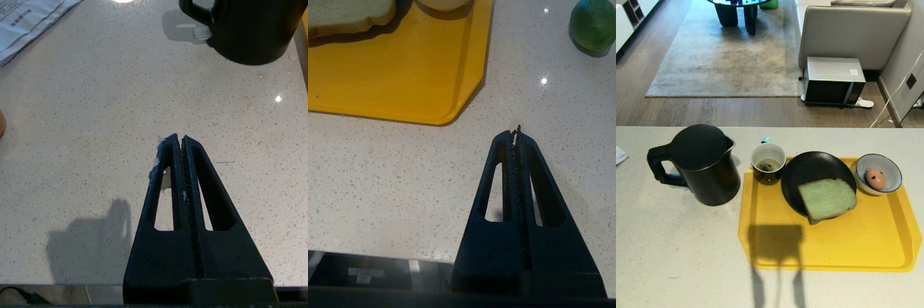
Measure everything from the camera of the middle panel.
dist the spot at pixel (x=408, y=55) to the spot at pixel (x=379, y=28)? Use inches. 2.6
Checking: how far is the spot at pixel (x=408, y=55) from my camera right now? Use inches. 16.2
Report the depth value at the spot at pixel (x=379, y=28). Use inches. 16.8
please estimate depth for the spot at pixel (x=360, y=61)
Use inches. 16.0
From this vantage point, how far off is the spot at pixel (x=345, y=29)? Use inches. 15.4
Depth estimate for the spot at pixel (x=473, y=33), please. Use inches. 15.3
Not the pixel distance, the real one: how far is the spot at pixel (x=538, y=29) from the spot at pixel (x=360, y=61)? Use inches. 10.5
